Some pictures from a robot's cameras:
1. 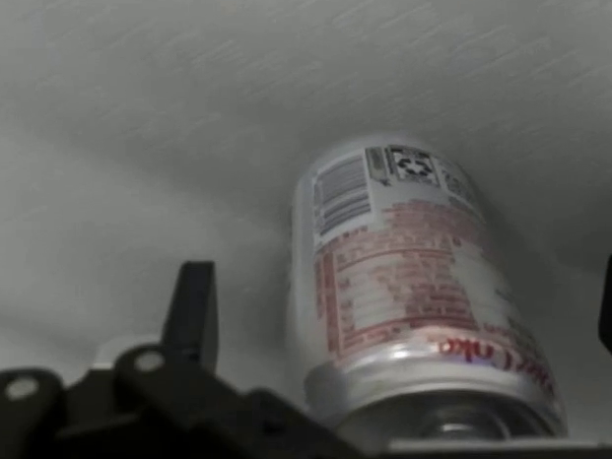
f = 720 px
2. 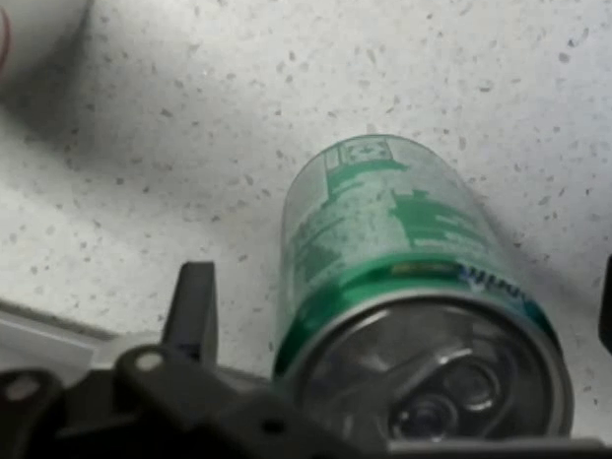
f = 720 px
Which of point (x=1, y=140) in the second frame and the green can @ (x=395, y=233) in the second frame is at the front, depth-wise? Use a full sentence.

Comparing point (x=1, y=140) in the second frame and the green can @ (x=395, y=233) in the second frame, the smaller distance from the camera belongs to the green can @ (x=395, y=233) in the second frame.

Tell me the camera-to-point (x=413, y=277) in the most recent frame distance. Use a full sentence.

In camera coordinates, point (x=413, y=277) in the most recent frame has a depth of 0.135 meters.

